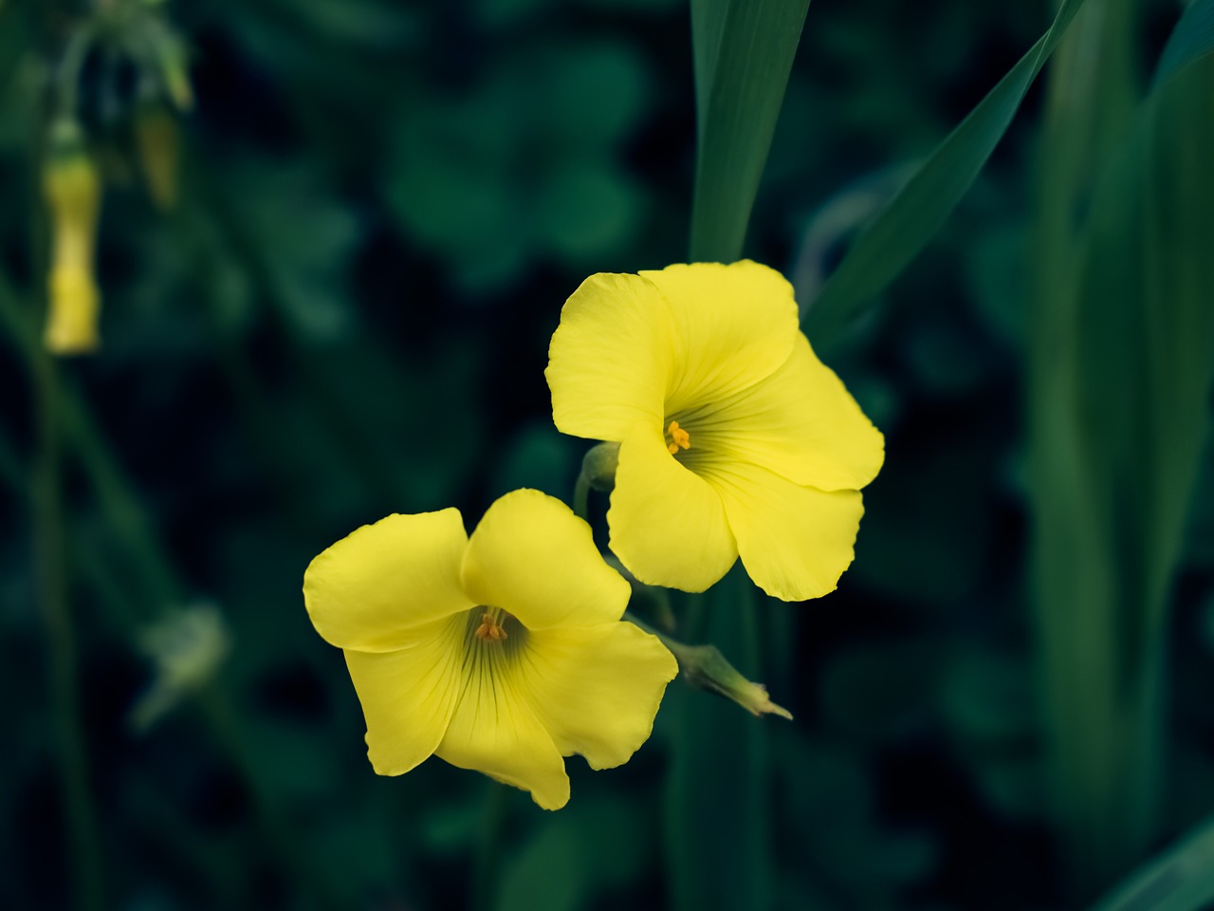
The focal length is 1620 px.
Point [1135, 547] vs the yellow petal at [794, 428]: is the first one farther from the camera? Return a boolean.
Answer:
True
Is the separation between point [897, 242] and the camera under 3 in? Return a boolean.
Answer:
False
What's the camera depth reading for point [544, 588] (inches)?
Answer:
5.4 in.
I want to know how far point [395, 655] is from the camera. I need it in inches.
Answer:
5.6 in.
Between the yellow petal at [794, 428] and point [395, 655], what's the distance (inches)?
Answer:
1.7 in.
